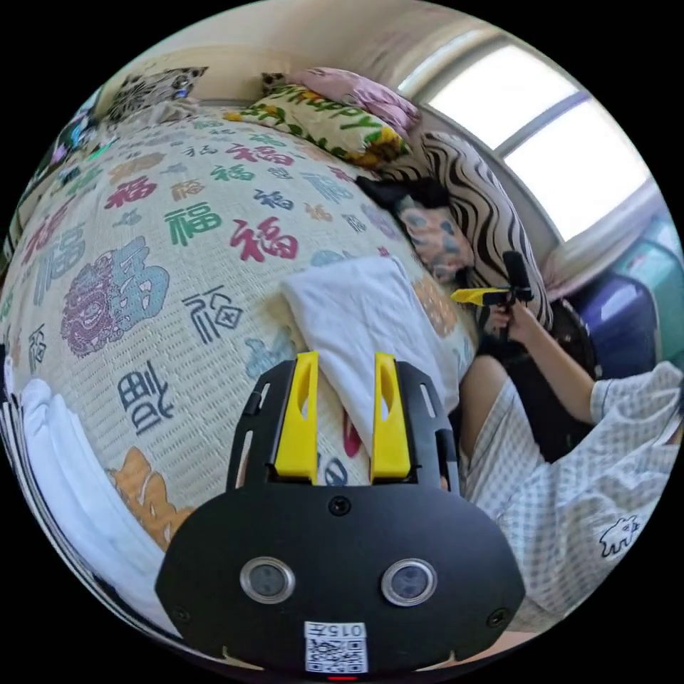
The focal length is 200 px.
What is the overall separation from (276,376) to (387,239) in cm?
54.5

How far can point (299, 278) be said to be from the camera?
0.286 metres

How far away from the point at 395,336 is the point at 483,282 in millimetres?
478

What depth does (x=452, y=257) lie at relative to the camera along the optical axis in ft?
1.838

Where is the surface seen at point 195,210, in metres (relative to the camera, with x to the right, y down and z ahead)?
(-0.270, -0.247, 0.243)

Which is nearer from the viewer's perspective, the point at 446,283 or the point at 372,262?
the point at 372,262

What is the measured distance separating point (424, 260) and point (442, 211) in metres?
0.258

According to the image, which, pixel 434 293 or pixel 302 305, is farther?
pixel 434 293

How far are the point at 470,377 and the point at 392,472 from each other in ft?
1.785

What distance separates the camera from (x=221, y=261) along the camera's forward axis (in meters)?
0.244

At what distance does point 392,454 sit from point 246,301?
0.256 m

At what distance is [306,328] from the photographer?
27.1cm

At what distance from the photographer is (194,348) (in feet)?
0.633

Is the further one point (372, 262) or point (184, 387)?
point (372, 262)

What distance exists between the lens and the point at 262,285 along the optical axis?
26.5 centimetres

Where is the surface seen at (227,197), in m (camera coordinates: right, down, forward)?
(-0.234, -0.297, 0.284)

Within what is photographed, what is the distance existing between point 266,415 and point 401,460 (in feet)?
0.185

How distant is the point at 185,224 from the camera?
22.8 cm

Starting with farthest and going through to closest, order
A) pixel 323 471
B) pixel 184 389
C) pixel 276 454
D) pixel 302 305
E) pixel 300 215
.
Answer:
pixel 300 215
pixel 302 305
pixel 323 471
pixel 184 389
pixel 276 454

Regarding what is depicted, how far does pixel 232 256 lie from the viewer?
25.4 centimetres

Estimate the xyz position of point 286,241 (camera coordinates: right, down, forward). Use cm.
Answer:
(-10.5, -19.0, 31.5)

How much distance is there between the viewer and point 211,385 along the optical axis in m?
0.191

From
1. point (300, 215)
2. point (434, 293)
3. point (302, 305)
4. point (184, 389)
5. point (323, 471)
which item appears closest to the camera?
point (184, 389)
